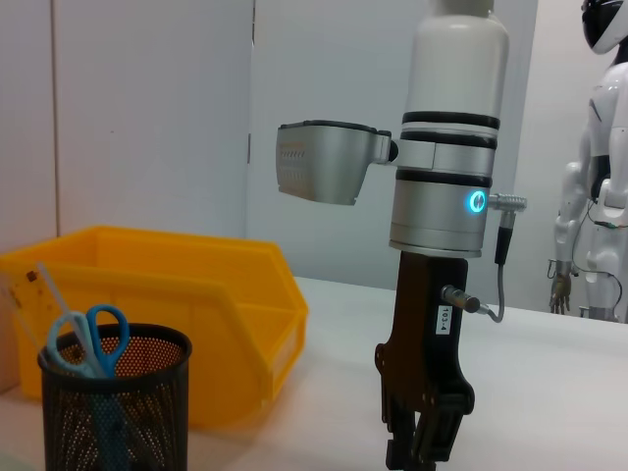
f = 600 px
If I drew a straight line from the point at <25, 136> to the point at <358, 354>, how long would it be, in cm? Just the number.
36.4
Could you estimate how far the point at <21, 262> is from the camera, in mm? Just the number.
448
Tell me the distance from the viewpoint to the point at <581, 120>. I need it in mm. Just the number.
2382
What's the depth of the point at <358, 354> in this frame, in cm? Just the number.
60.5
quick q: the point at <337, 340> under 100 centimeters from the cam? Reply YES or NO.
YES
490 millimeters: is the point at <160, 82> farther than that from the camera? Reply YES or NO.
YES
